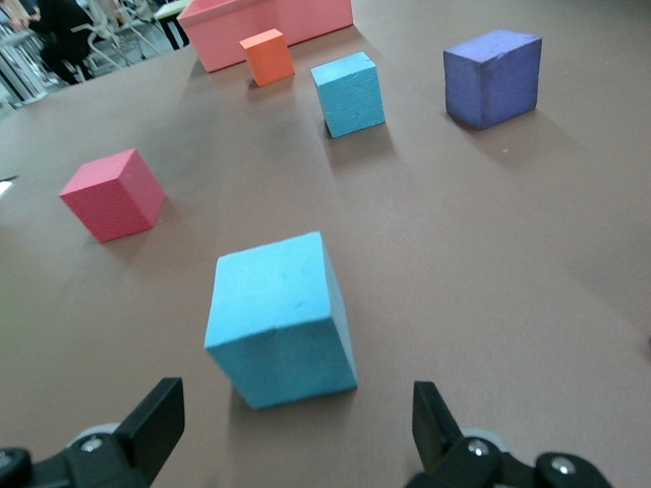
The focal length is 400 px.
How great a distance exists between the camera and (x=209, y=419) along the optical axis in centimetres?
21.6

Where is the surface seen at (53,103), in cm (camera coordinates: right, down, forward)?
(-68.5, -35.6, 97.2)

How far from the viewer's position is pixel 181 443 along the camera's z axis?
0.209 metres

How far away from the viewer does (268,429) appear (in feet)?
0.666

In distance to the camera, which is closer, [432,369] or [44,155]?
[432,369]

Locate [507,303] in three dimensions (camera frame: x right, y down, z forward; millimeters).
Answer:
(101, 33, 221)

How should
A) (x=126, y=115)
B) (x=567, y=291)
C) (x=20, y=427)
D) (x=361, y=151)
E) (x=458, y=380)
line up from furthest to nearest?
(x=126, y=115), (x=361, y=151), (x=20, y=427), (x=567, y=291), (x=458, y=380)

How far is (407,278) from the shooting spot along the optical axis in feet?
0.837

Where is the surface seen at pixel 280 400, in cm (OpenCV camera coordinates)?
(-2.5, 8.2, 20.8)

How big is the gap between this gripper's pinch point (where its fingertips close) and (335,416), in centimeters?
4.6

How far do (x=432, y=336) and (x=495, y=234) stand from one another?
0.091 metres

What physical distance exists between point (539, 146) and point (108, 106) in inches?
32.16

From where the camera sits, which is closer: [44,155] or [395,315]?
[395,315]

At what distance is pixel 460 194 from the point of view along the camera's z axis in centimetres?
30.4

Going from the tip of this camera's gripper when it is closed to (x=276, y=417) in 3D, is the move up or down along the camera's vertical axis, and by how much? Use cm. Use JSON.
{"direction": "down", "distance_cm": 3.1}

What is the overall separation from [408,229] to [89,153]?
1.836ft

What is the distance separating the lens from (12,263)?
40.8 centimetres

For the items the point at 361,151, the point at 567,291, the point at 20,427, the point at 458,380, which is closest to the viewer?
the point at 458,380

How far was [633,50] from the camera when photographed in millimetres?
406

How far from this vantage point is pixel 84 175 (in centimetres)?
37.7

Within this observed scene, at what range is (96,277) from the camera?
0.350 metres

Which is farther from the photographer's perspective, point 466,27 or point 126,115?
point 126,115

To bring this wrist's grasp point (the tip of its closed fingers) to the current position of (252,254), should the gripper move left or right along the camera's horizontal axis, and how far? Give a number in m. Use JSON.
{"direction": "left", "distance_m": 0.030}

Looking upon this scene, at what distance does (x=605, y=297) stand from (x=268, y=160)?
1.094 ft

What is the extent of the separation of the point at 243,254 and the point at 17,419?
18.9 cm

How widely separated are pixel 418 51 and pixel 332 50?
18.1 cm

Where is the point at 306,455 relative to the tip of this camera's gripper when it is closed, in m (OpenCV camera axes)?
(0.001, 0.041, 0.024)
